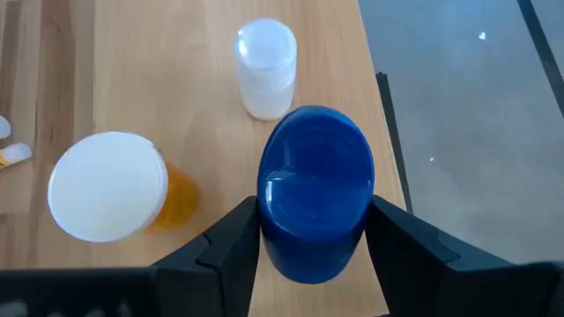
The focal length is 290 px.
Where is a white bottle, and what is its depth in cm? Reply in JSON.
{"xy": [265, 68], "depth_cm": 13.5}
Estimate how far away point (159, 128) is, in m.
0.189
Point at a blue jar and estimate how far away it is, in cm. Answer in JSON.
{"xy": [315, 204], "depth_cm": 9.1}
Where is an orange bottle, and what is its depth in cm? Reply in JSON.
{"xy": [119, 190], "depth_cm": 11.3}
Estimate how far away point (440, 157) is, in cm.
126.2
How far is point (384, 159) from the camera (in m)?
0.190
